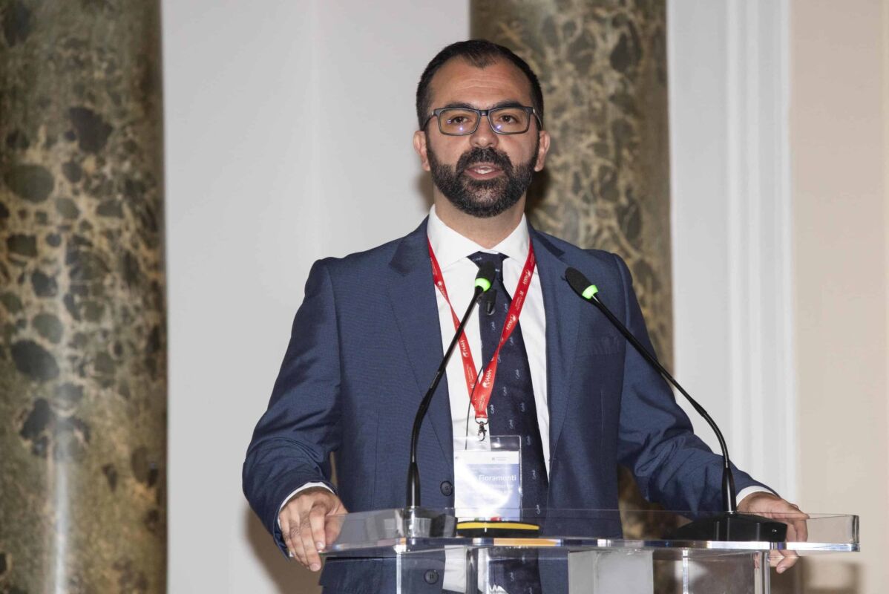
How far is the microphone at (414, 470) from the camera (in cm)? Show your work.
Edge pixels: (486, 264), (406, 508)
Actual size across the view ≈ 27.5 cm
Apparent size = √((486 - 406)² + (508 - 264)²) = 257 px
Focal length ≈ 3950 px
Distance = focal length × actual size / apparent size = 3950 × 27.5 / 257 = 422.7 cm
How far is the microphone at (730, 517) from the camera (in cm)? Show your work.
Edge pixels: (568, 267), (754, 540)
Actual size across the view ≈ 34.8 cm
Apparent size = √((754 - 568)² + (540 - 267)²) = 330 px
Distance = focal length × actual size / apparent size = 3950 × 34.8 / 330 = 416.5 cm
